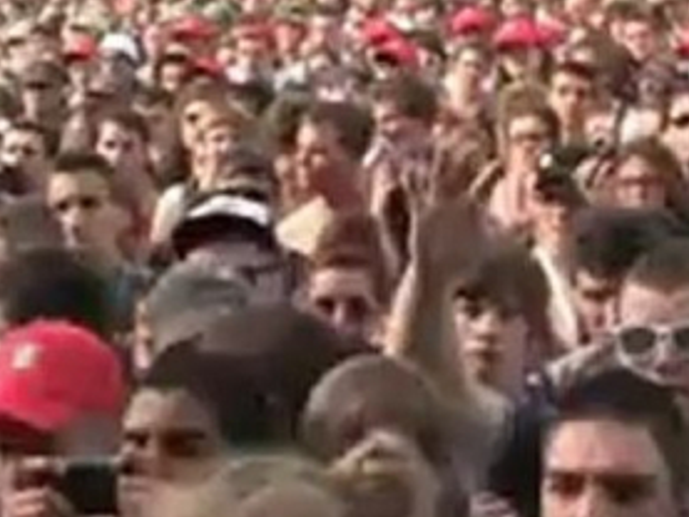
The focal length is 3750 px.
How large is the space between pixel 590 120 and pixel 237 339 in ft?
21.7

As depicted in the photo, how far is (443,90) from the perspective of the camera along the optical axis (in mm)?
13172

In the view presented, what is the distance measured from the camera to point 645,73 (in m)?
13.0

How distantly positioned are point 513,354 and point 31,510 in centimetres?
195

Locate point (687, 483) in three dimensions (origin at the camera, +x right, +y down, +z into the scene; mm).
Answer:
(454, 298, 4949)

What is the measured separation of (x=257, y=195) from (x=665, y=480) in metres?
4.23

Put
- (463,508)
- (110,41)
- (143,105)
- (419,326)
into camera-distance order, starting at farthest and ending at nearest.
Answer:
(110,41) > (143,105) > (419,326) > (463,508)

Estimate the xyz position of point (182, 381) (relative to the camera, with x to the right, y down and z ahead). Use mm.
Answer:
(-219, 167, 5095)

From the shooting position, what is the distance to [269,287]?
7.52 meters

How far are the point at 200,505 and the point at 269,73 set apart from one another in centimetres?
1233

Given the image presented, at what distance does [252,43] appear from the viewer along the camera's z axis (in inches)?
672

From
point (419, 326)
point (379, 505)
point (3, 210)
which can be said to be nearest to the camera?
point (379, 505)

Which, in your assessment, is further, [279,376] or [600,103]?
[600,103]

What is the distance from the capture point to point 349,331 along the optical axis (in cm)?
675

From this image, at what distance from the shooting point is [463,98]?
13.2m

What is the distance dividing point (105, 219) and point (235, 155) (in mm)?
577

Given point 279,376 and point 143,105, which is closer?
point 279,376

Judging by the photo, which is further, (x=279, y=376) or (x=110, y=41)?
(x=110, y=41)

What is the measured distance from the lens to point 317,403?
5.13 meters

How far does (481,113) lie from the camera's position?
12386mm

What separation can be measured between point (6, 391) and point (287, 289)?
238 cm

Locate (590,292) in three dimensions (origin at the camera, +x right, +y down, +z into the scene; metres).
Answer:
(0.50, 0.07, 7.56)

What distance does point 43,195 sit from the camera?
966 centimetres
